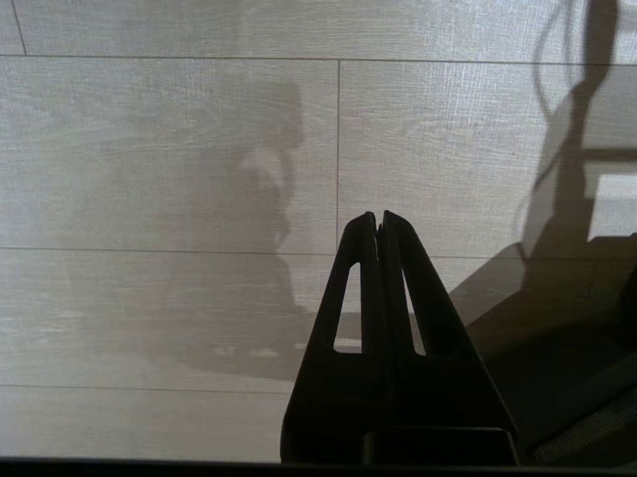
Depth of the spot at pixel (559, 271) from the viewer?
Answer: 458 mm
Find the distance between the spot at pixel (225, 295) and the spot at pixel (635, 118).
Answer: 452 mm
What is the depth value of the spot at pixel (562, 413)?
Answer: 316 mm
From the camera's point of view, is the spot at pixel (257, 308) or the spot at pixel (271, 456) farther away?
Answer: the spot at pixel (271, 456)
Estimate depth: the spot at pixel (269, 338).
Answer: 519 mm
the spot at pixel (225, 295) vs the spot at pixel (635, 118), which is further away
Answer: the spot at pixel (225, 295)
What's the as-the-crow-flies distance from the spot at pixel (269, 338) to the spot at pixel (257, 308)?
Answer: 44 mm
